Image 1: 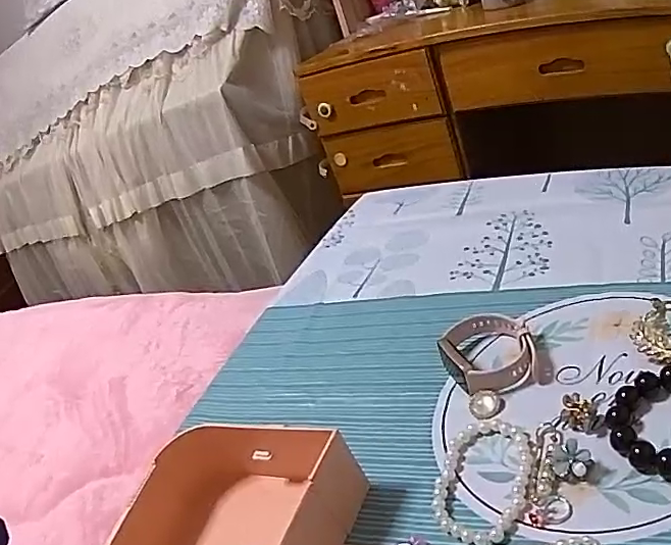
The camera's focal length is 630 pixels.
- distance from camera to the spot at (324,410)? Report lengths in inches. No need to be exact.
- 17 in
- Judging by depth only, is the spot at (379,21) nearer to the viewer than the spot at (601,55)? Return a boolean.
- false
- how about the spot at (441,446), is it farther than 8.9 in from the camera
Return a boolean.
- true
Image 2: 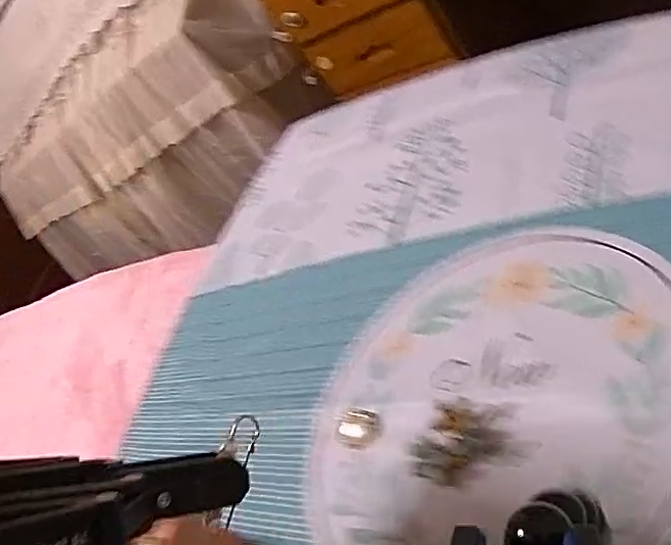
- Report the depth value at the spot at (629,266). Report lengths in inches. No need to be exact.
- 10 in
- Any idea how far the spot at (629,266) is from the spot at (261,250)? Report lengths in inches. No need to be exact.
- 12 in
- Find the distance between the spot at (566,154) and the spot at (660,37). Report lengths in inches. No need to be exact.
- 5 in
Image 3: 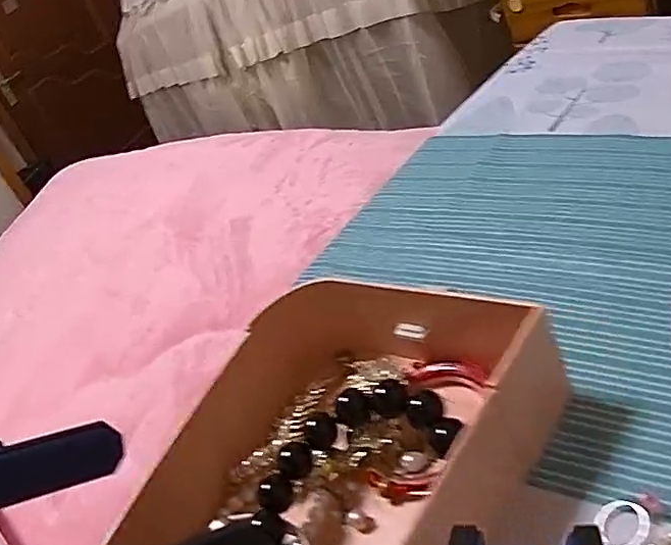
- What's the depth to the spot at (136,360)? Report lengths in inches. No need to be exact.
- 28 in
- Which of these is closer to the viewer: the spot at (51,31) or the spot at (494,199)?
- the spot at (494,199)
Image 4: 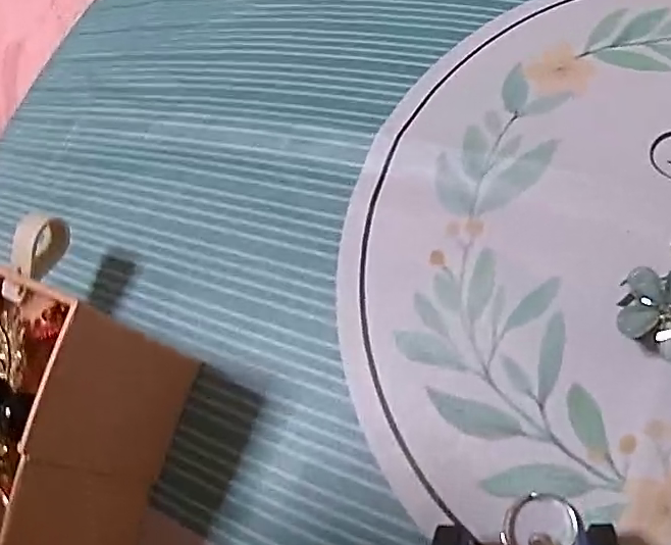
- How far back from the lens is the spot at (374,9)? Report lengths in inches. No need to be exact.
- 8 in
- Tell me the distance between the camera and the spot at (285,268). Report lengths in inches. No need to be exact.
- 7 in
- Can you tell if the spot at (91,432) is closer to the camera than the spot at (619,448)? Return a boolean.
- false
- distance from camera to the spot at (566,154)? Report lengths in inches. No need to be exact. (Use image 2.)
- 13 in
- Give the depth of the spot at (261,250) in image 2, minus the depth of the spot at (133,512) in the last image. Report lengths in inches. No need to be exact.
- 14 in
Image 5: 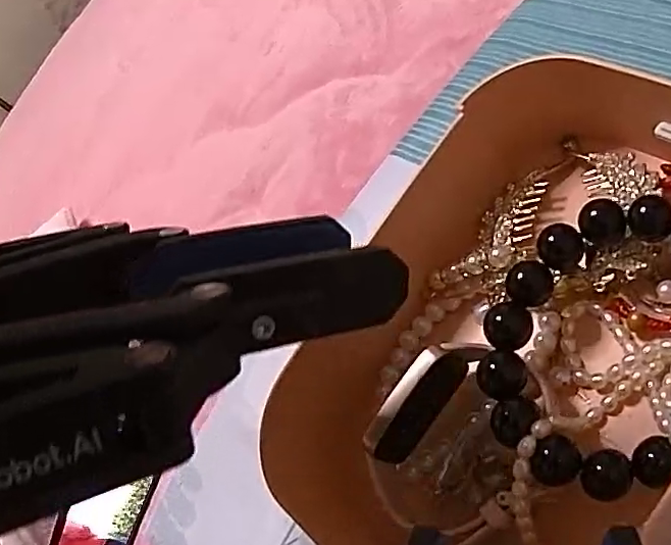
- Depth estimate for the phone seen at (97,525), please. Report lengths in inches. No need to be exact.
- 21 in
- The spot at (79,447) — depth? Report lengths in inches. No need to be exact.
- 3 in
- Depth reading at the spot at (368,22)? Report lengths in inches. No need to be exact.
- 24 in
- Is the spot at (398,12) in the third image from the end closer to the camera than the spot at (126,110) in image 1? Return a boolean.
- true
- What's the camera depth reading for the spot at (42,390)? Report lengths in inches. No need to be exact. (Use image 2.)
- 43 in
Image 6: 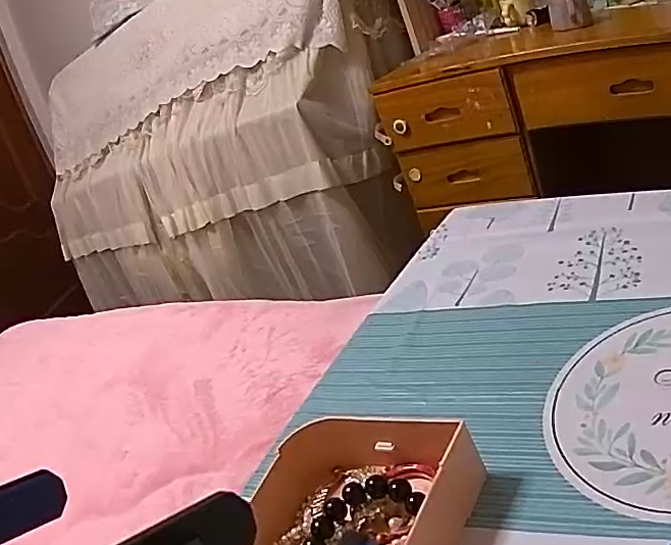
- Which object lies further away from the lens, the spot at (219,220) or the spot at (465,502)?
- the spot at (219,220)
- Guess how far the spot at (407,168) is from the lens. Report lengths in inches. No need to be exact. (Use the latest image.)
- 59 in
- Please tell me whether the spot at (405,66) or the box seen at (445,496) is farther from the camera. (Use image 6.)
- the spot at (405,66)
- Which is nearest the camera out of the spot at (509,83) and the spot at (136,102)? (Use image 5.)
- the spot at (509,83)
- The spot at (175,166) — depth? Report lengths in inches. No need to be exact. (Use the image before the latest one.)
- 29 in
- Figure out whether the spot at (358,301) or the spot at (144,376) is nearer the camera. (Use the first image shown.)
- the spot at (358,301)
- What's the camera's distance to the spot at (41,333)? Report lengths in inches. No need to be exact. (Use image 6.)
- 64 in
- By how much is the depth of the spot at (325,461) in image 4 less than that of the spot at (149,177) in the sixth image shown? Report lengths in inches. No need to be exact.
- 69 in
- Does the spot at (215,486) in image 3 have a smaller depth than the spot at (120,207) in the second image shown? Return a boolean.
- true
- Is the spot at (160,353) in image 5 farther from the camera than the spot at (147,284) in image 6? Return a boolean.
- false
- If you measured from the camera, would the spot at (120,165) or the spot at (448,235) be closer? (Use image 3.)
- the spot at (448,235)
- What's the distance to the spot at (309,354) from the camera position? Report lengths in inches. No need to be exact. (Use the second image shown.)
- 15 in
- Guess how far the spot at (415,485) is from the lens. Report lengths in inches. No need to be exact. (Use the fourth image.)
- 5 in
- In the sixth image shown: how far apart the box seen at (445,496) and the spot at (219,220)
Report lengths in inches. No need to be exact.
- 60 in
